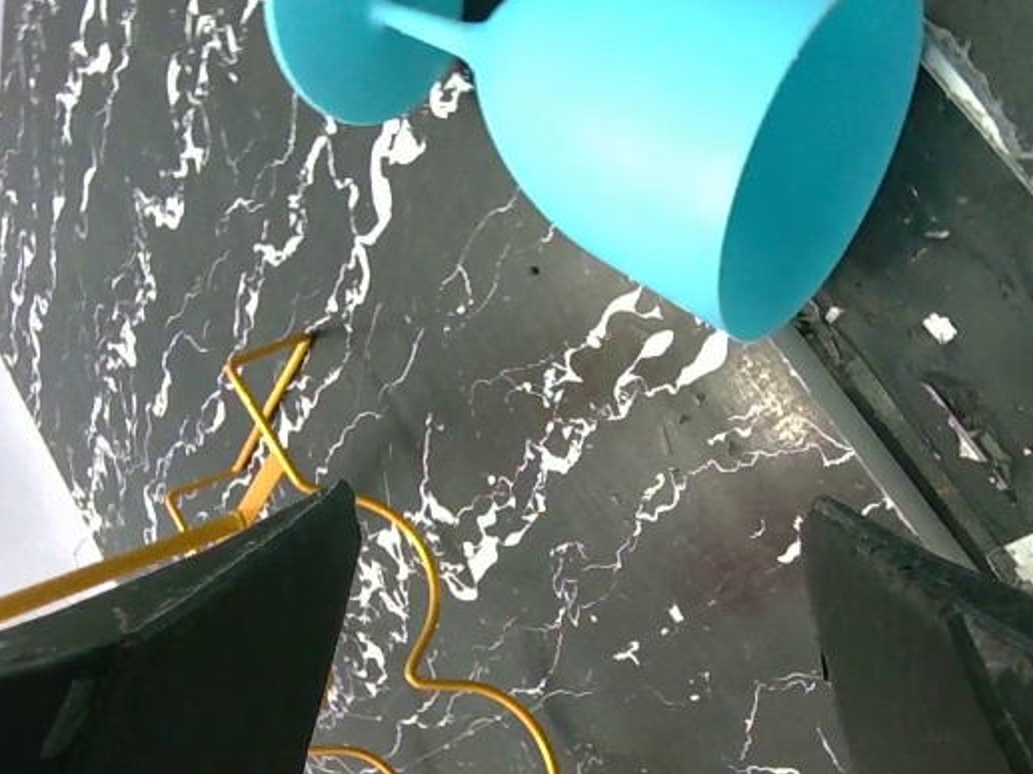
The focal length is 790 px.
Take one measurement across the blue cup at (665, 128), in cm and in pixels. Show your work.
Physical span ~ 17.9 cm
Edge pixels: (290, 77), (890, 159)
Span in the image = sqrt((890 - 290)**2 + (159 - 77)**2) = 606 px
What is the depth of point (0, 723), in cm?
6.0
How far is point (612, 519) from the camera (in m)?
0.295
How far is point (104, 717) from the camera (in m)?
0.073
